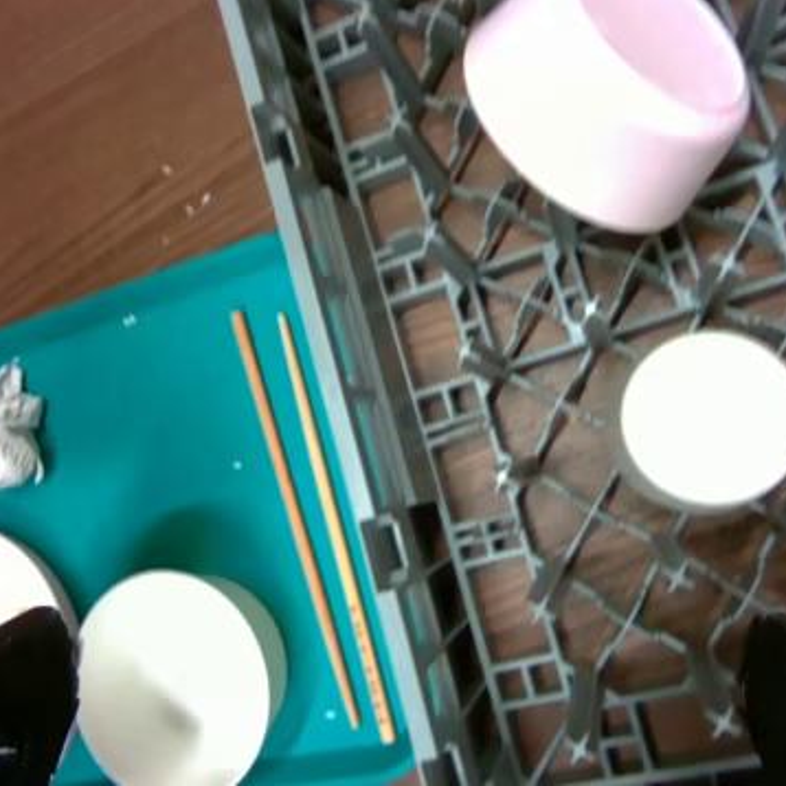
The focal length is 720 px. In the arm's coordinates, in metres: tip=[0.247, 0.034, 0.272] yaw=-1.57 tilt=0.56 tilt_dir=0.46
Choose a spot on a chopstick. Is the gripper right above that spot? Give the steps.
Chopstick: pixel (236, 315)
Spot straight below the gripper: (555, 495)
Offset right in the image ≈ -0.185 m
Offset up in the image ≈ 0.099 m
Image right, in the arm's axes = (cos(yaw), sin(yaw)) = (cos(-1.57), sin(-1.57)) = (0.001, -1.000)
Image up, in the arm's axes = (-sin(yaw), cos(yaw)) = (1.000, 0.001)
Move = offset right * image right + offset up * image up = -0.185 * (0.001, -1.000) + 0.099 * (1.000, 0.001) = (0.099, 0.185) m
Target = tip + move = (0.247, 0.034) + (0.099, 0.185) = (0.346, 0.219) m
Distance to move = sqrt(0.099^2 + 0.185^2) = 0.210 m
Lined up (within 0.02 m)? 0.210 >= 0.02, so no
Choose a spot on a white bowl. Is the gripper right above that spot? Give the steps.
White bowl: pixel (602, 73)
Spot straight below the gripper: (555, 495)
Offset right in the image ≈ 0.026 m
Offset up in the image ≈ 0.161 m
Image right, in the arm's axes = (cos(yaw), sin(yaw)) = (cos(-1.57), sin(-1.57)) = (0.001, -1.000)
Image up, in the arm's axes = (-sin(yaw), cos(yaw)) = (1.000, 0.001)
Move = offset right * image right + offset up * image up = 0.026 * (0.001, -1.000) + 0.161 * (1.000, 0.001) = (0.161, -0.026) m
Target = tip + move = (0.247, 0.034) + (0.161, -0.026) = (0.408, 0.008) m
Distance to move = sqrt(0.161^2 + (-0.026)^2) = 0.163 m
Lined up (within 0.02 m)? 0.163 >= 0.02, so no
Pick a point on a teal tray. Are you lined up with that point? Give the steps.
Teal tray: pixel (154, 499)
Spot straight below the gripper: (555, 495)
Offset right in the image ≈ -0.240 m
Offset up in the image ≈ -0.011 m
Image right, in the arm's axes = (cos(yaw), sin(yaw)) = (cos(-1.57), sin(-1.57)) = (0.001, -1.000)
Image up, in the arm's axes = (-sin(yaw), cos(yaw)) = (1.000, 0.001)
Move = offset right * image right + offset up * image up = -0.240 * (0.001, -1.000) + (-0.011) * (1.000, 0.001) = (-0.011, 0.240) m
Target = tip + move = (0.247, 0.034) + (-0.011, 0.240) = (0.236, 0.274) m
Distance to move = sqrt((-0.011)^2 + 0.240^2) = 0.240 m
Lined up (within 0.02 m)? 0.240 >= 0.02, so no
